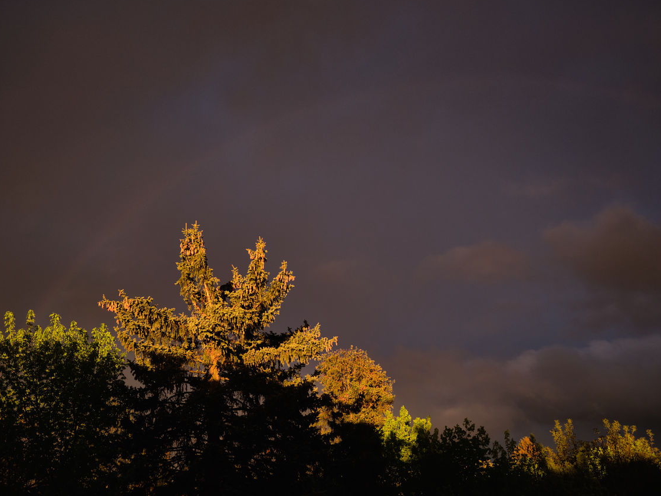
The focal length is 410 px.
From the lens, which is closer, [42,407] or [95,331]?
[42,407]

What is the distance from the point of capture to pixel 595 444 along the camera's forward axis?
1698 inches

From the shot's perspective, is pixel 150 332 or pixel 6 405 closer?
pixel 150 332

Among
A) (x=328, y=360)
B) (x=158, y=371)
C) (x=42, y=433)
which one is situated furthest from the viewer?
(x=328, y=360)

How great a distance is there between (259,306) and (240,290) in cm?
172

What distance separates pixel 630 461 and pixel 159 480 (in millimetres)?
37697

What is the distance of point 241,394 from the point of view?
63.5ft

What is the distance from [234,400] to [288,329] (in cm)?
573

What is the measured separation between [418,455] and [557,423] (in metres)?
18.2

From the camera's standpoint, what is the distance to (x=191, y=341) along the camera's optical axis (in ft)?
70.7

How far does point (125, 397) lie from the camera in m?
18.6

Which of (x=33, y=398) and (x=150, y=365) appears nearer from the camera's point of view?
(x=150, y=365)

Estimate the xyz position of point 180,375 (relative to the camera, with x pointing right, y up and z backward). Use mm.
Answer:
(-7137, -6064, -19287)

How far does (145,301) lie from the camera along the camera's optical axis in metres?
20.7

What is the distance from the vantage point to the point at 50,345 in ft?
105

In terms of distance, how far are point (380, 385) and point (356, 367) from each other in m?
3.03

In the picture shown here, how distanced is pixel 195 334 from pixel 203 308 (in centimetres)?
254

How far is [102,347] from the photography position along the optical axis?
1344 inches

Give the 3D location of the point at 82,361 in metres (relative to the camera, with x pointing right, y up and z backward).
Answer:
(-18.81, -8.62, -30.59)

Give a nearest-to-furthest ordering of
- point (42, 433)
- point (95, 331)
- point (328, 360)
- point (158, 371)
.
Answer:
point (158, 371)
point (42, 433)
point (95, 331)
point (328, 360)

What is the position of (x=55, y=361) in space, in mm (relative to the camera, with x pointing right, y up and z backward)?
(-20576, -8504, -30111)

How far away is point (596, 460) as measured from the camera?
40741 millimetres

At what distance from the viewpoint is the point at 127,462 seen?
17971 mm
